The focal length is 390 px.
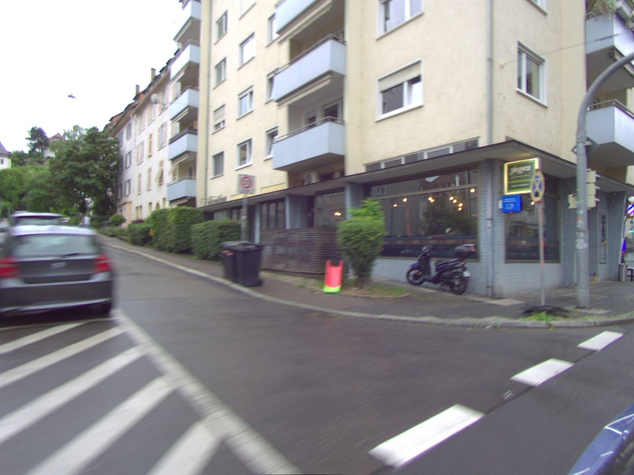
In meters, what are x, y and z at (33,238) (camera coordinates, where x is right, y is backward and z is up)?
(-4.10, -5.52, -0.01)

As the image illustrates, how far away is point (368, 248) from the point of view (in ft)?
30.6

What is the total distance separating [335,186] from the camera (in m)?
14.7

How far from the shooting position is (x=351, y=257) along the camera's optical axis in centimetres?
965

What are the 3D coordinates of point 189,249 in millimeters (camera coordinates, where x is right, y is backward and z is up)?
(-6166, -18764, -535)

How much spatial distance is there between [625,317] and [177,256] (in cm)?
1576

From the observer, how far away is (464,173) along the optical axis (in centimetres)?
1257

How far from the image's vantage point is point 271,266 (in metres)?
12.5

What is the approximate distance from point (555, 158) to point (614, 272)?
747 centimetres

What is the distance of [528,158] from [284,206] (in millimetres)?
10221

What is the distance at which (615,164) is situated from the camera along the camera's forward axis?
14.9m

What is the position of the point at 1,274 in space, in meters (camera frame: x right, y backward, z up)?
(-4.29, -5.19, -0.48)

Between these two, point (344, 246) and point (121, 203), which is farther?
point (121, 203)

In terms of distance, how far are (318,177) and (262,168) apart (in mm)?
5155

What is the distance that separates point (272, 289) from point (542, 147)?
867cm

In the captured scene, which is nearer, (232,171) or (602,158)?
(602,158)

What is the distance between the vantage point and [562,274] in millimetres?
12258

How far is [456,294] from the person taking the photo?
983cm

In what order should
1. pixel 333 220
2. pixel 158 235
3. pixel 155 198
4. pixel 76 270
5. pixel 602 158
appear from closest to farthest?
pixel 76 270, pixel 602 158, pixel 333 220, pixel 158 235, pixel 155 198

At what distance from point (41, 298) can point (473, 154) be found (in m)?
9.40

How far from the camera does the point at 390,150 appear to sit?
42.0 feet

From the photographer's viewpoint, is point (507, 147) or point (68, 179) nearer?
point (507, 147)

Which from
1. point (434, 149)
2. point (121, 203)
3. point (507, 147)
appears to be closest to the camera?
point (507, 147)
